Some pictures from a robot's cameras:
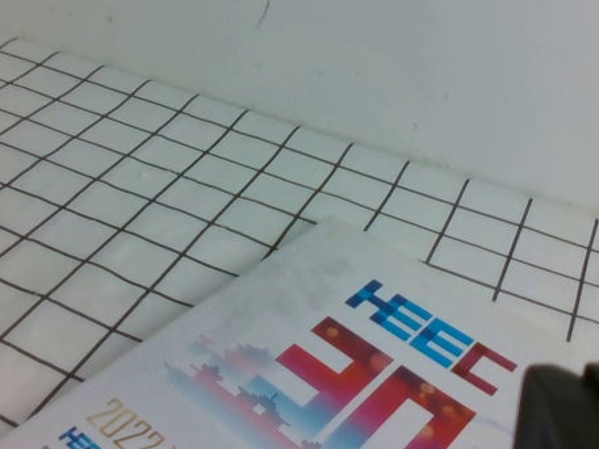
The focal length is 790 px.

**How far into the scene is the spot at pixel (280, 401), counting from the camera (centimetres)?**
40.9 centimeters

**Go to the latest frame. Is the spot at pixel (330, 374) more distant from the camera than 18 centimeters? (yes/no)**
yes

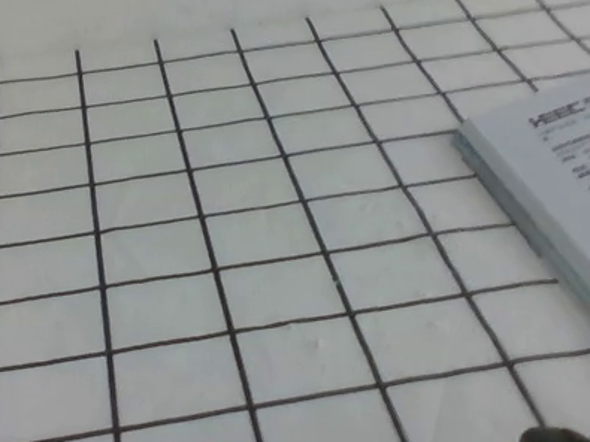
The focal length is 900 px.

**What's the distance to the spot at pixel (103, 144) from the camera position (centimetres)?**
46.9 centimeters

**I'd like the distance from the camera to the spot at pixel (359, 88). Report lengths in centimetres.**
51.0 centimeters

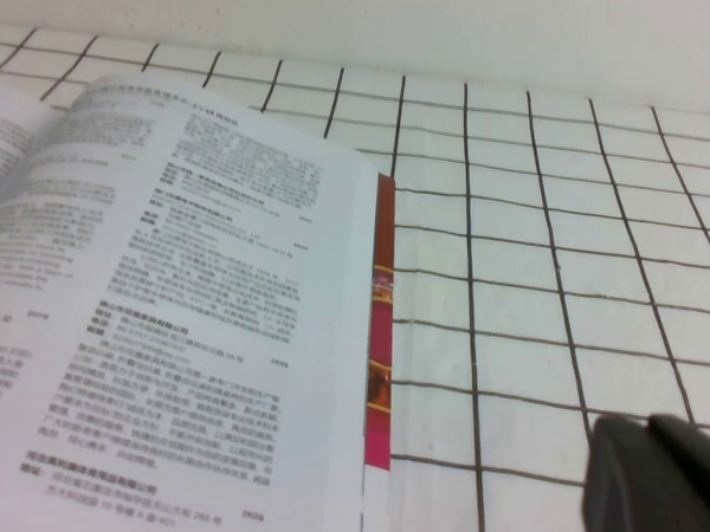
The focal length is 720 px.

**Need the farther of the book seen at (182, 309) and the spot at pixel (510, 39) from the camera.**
the spot at pixel (510, 39)

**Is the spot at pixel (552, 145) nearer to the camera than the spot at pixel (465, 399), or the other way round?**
the spot at pixel (465, 399)

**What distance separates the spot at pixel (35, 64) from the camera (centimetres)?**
51.8 centimeters

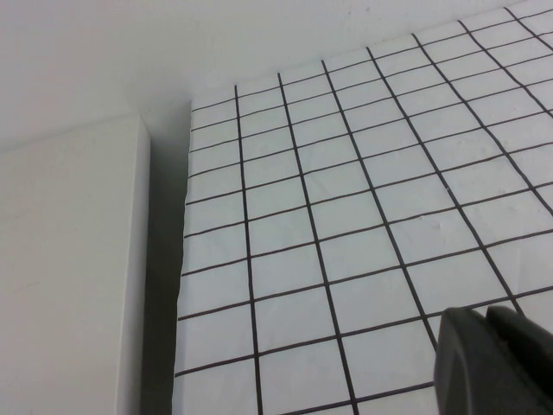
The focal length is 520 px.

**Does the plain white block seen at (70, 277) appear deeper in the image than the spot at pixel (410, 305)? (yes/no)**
yes

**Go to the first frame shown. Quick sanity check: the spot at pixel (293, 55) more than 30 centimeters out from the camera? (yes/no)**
yes

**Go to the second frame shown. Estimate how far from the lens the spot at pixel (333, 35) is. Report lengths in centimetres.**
56.3 centimeters

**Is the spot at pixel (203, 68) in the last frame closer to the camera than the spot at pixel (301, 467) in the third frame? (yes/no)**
no

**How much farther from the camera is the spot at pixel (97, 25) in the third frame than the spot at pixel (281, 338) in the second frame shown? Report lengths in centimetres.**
20.8 centimeters

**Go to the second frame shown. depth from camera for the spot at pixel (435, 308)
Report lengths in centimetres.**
36.6 centimeters

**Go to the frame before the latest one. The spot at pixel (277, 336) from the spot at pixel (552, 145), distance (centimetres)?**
27.3 centimeters

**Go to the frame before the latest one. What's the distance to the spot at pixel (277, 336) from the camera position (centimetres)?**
31.5 centimeters

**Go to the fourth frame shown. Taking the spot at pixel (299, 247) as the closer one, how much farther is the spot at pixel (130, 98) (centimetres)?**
20.3 centimeters

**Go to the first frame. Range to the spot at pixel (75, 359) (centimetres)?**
43.3 centimeters

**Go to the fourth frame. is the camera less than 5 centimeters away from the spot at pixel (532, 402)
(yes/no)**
no

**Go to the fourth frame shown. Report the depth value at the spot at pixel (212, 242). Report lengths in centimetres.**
38.5 centimeters

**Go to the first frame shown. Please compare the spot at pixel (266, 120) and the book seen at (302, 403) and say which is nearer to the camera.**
the book seen at (302, 403)

